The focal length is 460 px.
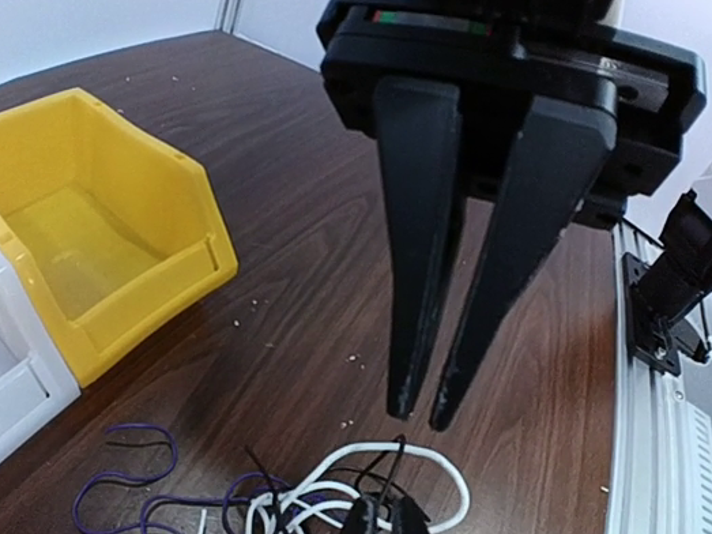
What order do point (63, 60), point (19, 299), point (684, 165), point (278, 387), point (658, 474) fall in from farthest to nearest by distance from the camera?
point (684, 165) > point (63, 60) > point (658, 474) > point (278, 387) > point (19, 299)

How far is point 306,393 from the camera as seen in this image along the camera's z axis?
0.26 m

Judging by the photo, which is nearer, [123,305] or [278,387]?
[123,305]

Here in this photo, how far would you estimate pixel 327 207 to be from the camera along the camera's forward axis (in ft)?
1.30

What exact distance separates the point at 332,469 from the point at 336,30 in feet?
0.67

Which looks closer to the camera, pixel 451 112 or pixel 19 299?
pixel 451 112

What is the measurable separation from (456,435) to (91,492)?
0.21 metres

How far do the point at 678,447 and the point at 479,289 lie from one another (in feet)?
1.18

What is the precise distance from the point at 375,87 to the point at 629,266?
0.51 meters

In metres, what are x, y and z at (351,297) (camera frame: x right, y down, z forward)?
(-0.003, 0.022, 0.325)

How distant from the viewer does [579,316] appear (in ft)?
1.30

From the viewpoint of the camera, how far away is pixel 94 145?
277 mm

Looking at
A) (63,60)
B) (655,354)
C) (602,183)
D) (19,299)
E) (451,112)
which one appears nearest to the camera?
(451,112)

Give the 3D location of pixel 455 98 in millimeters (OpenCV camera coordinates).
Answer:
(21, -36, 92)

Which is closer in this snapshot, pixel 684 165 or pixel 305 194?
pixel 305 194

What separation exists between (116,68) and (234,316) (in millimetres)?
410

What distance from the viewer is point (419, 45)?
9.6 centimetres

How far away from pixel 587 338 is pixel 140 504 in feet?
1.22

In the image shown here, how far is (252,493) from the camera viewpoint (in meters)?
0.20

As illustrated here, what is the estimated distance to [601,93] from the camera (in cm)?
8.3

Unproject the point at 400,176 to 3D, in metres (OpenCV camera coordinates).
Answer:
(0.010, -0.019, 0.097)

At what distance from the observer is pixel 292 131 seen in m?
0.48

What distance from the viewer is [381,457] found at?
238 millimetres
